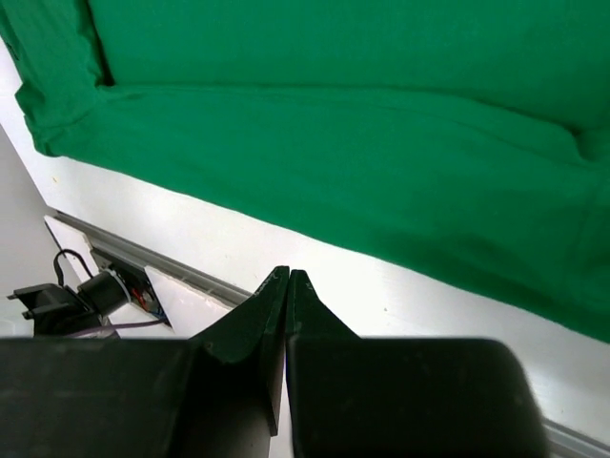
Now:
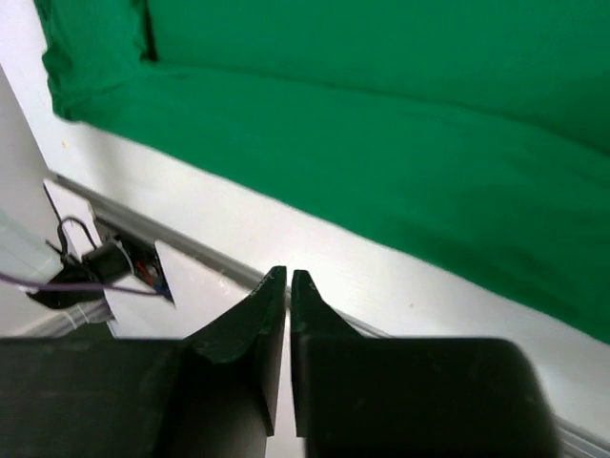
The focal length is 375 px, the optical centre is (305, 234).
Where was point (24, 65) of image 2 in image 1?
[10, 107]
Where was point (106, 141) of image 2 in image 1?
[87, 172]
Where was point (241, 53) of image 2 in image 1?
[183, 67]
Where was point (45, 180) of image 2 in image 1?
[45, 217]
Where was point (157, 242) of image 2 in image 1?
[147, 268]
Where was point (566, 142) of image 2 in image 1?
[500, 115]
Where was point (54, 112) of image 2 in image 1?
[36, 148]
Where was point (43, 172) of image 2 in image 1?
[43, 209]
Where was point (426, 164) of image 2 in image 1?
[370, 157]
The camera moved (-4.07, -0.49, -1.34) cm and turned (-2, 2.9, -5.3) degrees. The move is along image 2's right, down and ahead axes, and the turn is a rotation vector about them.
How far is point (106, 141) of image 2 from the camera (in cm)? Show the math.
Match in image 1: (87, 172)
Lens distortion: small
Corrected for the turn = (87, 172) rotated by (2, -2.9, 5.3) degrees = (67, 135)
Shift in x = 67 - 106 = -39 px
Pixels from centre = 67 - 305 = -238 px
Depth = (focal length · move right - pixels from centre · move ahead) / shift = (375 · (-4.07) - (-238) · (-1.34)) / (-39) = (-1526.25 - 318.92) / (-39) = -1845.17 / (-39) = 47.3 cm
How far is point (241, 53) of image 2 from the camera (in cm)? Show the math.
Match in image 1: (183, 67)
Lens distortion: small
Corrected for the turn = (183, 67) rotated by (2, -2.9, 5.3) degrees = (177, 36)
Shift in x = 177 - 241 = -64 px
Pixels from centre = 177 - 305 = -128 px
Depth = (focal length · move right - pixels from centre · move ahead) / shift = (375 · (-4.07) - (-128) · (-1.34)) / (-64) = (-1526.25 - 171.52) / (-64) = -1697.77 / (-64) = 26.5 cm
